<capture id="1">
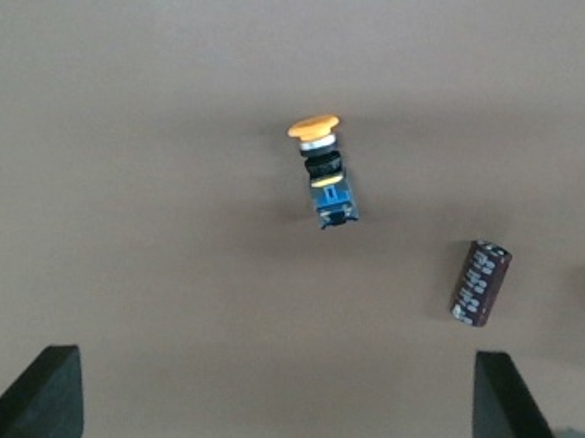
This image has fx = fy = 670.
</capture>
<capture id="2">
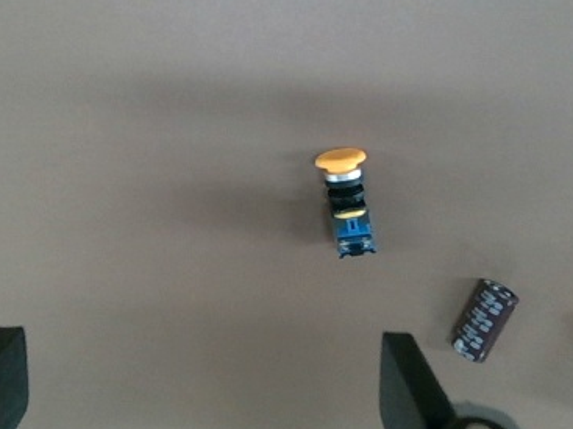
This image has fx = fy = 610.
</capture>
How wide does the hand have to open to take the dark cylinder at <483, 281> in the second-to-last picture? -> 3.3cm
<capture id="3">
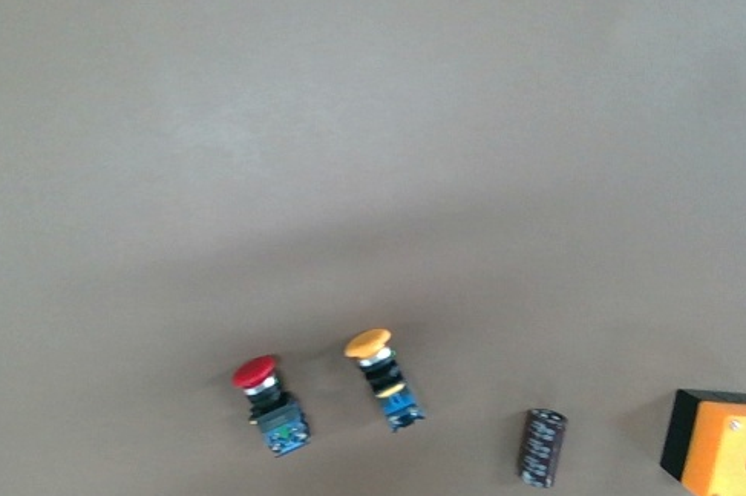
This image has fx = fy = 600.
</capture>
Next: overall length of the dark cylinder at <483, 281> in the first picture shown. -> 6.5cm
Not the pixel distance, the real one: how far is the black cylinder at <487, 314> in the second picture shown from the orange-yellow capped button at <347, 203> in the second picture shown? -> 14.7cm
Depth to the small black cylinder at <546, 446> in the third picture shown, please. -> 49.5cm
